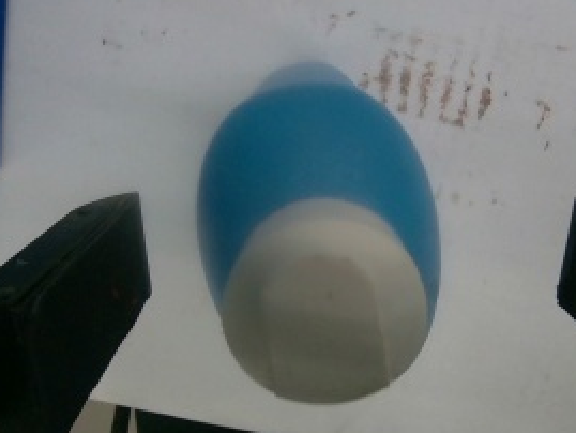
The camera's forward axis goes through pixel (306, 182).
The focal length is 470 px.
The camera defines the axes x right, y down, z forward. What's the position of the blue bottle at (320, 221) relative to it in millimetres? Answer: (2, 6, 72)
